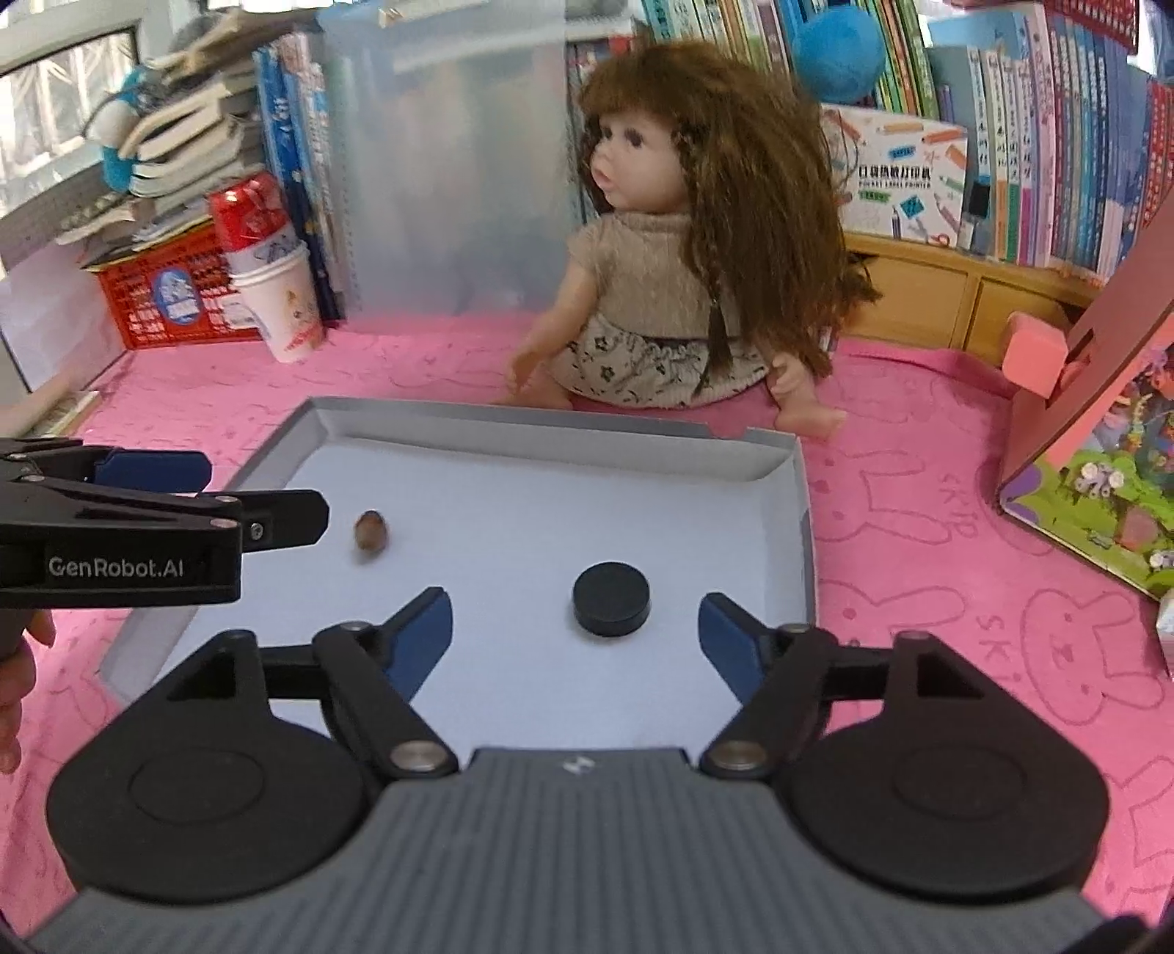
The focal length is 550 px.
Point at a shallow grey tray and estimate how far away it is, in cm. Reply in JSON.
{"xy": [777, 456], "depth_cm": 27.0}
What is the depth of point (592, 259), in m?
0.327
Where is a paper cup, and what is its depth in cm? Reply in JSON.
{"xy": [271, 271], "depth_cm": 39.2}
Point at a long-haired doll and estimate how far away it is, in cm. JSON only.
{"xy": [676, 243], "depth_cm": 29.8}
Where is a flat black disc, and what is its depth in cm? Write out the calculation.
Position in the image: (610, 599)
Edges: (571, 599), (650, 599)
Size in the image = 650 − 571 = 79 px
Real size ≈ 3.3 cm
Distance from the camera = focal length × real size / size in the image = 550 × 3.3 / 79 = 23.0 cm
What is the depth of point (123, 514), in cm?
9.8
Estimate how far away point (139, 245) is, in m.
0.440
